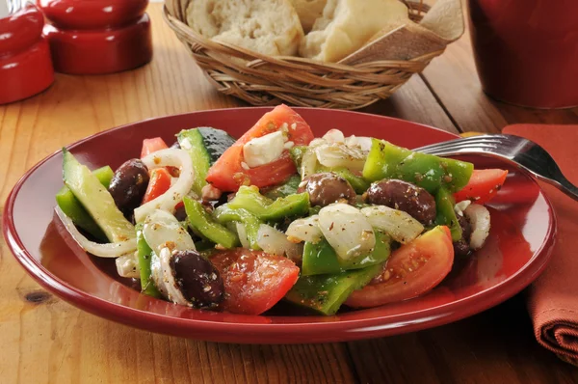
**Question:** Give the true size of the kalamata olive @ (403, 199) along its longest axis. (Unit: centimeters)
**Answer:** About 2.6 centimeters, I think.

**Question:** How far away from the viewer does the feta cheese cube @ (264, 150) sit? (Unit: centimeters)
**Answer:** I'd say 46.0 centimeters.

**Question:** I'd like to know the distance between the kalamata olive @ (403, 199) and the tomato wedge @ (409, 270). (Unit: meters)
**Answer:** My estimate is 0.028 meters.

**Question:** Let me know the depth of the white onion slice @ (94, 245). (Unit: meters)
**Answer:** 0.440 meters.

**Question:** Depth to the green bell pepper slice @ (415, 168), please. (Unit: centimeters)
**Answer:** 44.2 centimeters from the camera.

